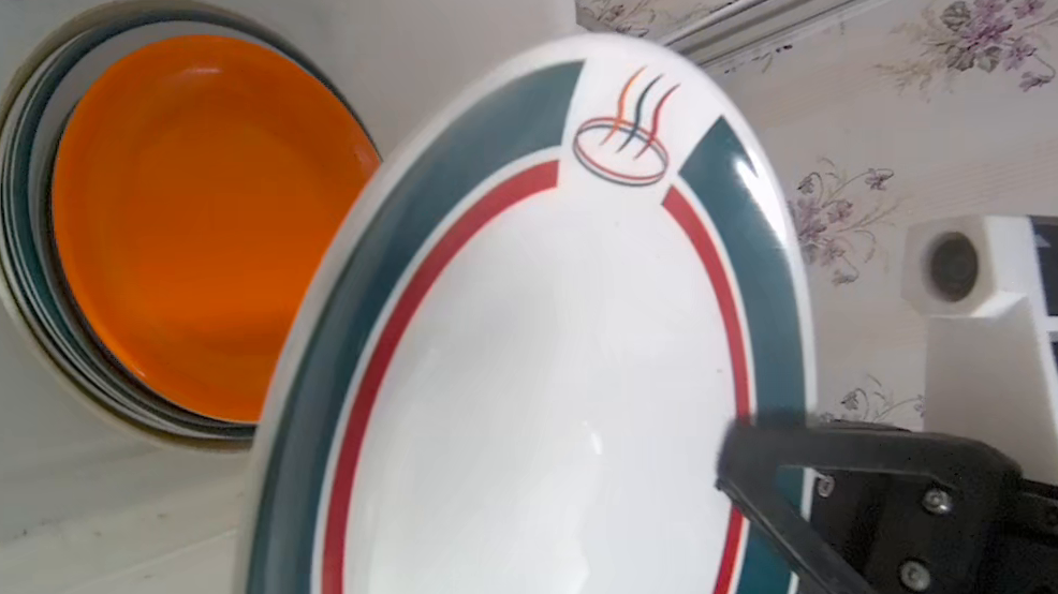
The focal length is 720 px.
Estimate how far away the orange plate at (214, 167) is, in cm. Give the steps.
Actual size ≈ 14.2 cm
Edge pixels: (120, 361), (266, 49)
Apparent size = √((266 - 120)² + (361 - 49)²) = 344 px
Depth = focal length · actual size / apparent size = 720 · 14.2 / 344 = 29.7 cm
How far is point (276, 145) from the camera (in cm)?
32.1
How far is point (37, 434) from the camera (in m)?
0.280
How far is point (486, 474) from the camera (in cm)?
16.1
